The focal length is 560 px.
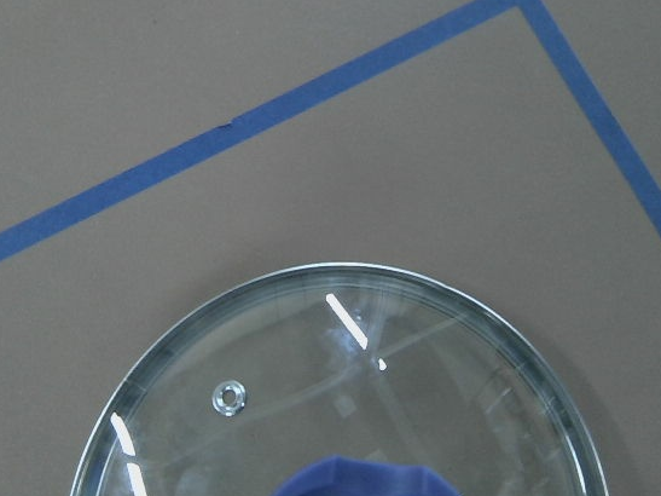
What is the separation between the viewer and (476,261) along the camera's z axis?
0.219 m

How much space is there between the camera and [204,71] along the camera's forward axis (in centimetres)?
22.3

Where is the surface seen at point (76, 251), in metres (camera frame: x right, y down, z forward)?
(-0.097, 0.001, 0.213)

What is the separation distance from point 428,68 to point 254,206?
90mm

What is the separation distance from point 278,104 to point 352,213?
0.173ft

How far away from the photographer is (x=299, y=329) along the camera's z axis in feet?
0.686

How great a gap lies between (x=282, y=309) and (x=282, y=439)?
0.154ft

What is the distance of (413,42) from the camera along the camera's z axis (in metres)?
0.228

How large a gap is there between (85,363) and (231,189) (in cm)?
8.5

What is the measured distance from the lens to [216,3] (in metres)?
0.227

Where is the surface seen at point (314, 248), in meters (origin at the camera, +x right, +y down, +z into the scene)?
(-0.006, 0.000, 0.217)

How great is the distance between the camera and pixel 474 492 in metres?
0.206

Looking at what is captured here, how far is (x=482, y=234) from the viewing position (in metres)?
0.220

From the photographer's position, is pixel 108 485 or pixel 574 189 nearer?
pixel 108 485

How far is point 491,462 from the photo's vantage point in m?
0.207

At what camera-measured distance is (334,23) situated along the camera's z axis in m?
0.227

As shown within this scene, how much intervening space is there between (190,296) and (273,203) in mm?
48

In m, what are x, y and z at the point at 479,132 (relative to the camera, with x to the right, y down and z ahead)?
(0.059, -0.046, 0.225)

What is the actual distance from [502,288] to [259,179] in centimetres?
10.3
